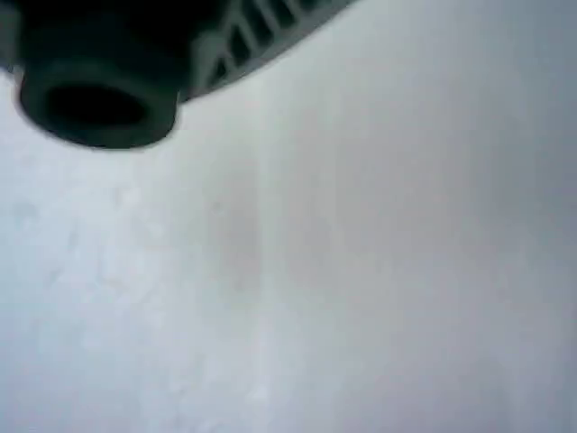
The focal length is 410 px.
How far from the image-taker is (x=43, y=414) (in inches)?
8.36

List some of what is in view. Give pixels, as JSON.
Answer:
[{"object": "sleeve", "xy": [98, 107]}]

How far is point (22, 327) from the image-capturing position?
0.22 meters
